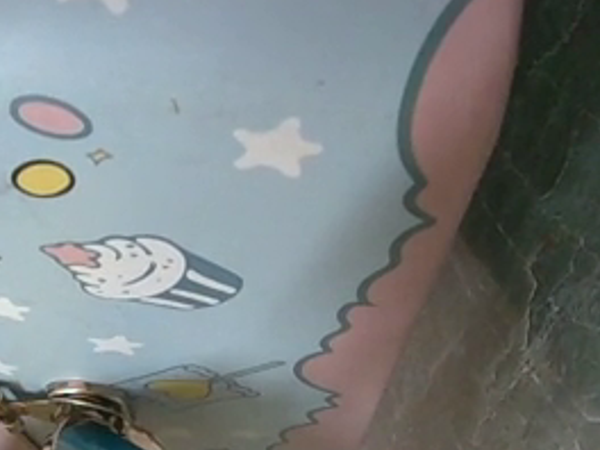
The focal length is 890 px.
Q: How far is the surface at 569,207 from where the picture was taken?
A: Around 181 millimeters.
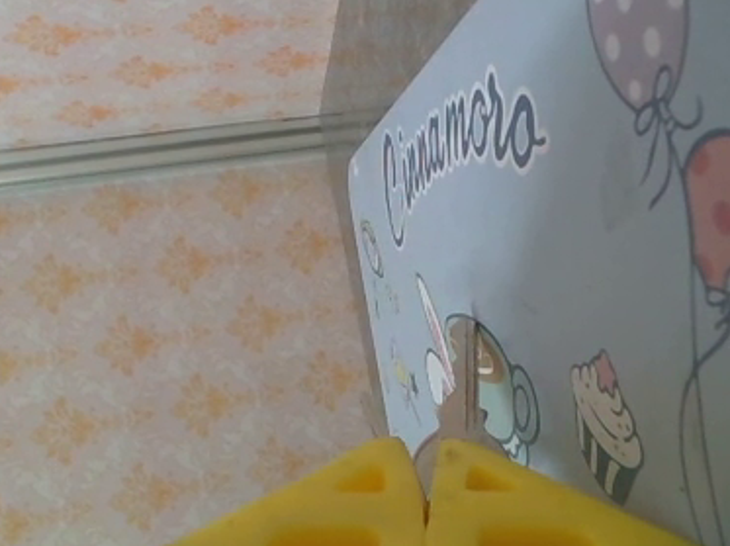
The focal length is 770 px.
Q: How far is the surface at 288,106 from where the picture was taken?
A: Around 789 millimeters.
